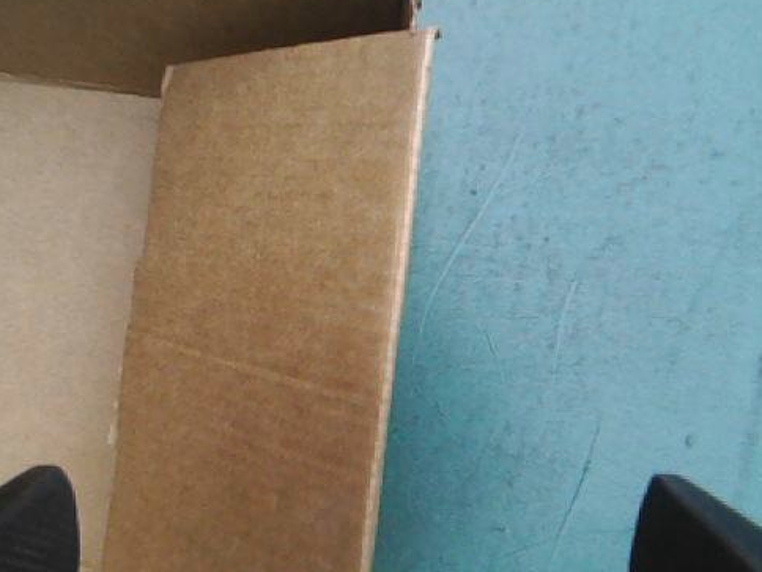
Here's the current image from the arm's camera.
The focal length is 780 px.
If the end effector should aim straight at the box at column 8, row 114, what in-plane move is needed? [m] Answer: Move the gripper 0.126 meters left and 0.043 meters up.
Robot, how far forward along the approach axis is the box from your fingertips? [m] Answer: I'd say 0.191 meters.
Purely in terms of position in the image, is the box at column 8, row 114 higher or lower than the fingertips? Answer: The box at column 8, row 114 is higher in the image.
